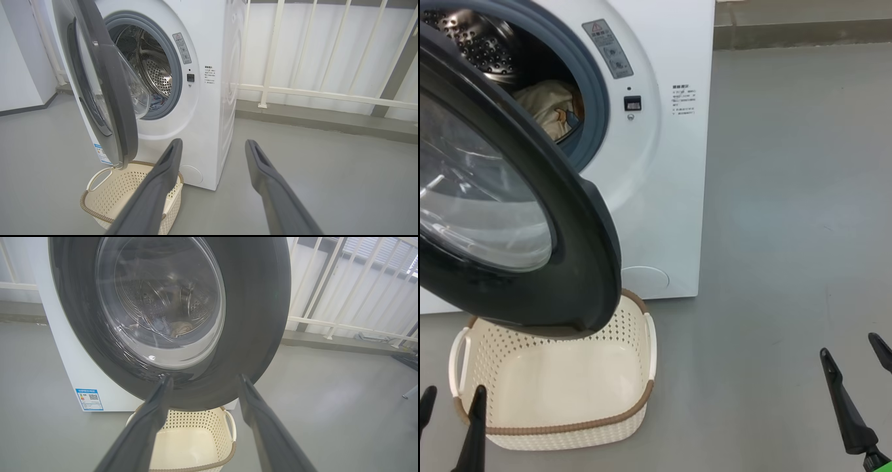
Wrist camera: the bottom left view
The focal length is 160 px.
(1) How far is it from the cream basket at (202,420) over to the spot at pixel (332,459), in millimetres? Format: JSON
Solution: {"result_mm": 500}
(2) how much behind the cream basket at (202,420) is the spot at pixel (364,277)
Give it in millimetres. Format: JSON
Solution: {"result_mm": 797}
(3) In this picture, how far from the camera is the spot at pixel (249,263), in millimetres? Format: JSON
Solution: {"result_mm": 211}
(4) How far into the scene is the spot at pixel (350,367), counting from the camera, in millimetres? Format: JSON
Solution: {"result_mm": 1279}
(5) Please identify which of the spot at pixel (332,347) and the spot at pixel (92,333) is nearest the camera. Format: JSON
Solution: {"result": "spot at pixel (92,333)"}
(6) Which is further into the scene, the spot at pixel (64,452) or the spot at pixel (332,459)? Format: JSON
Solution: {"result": "spot at pixel (332,459)"}
